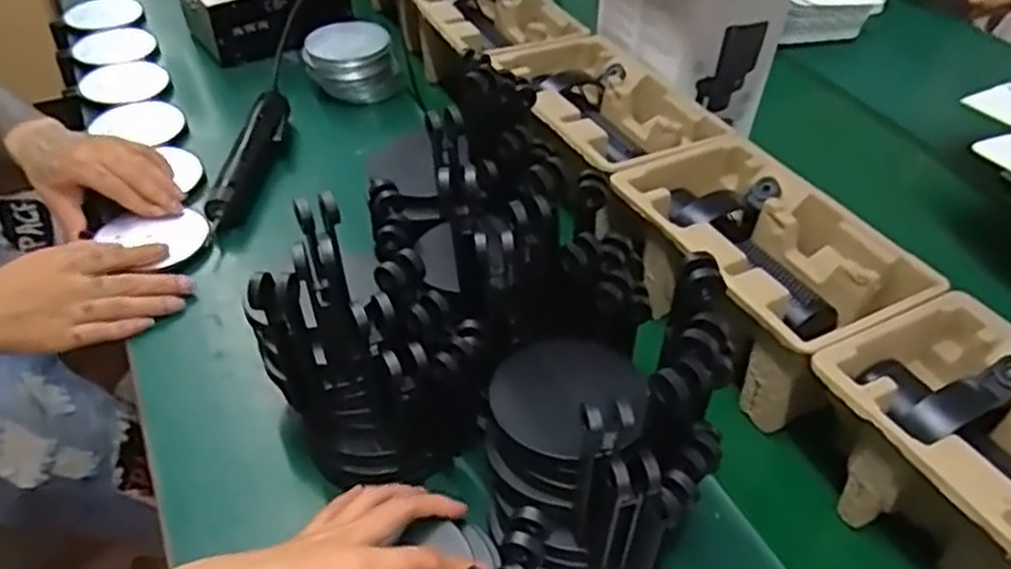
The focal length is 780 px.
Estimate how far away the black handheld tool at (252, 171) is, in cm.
78.8
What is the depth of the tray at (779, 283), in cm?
63.5
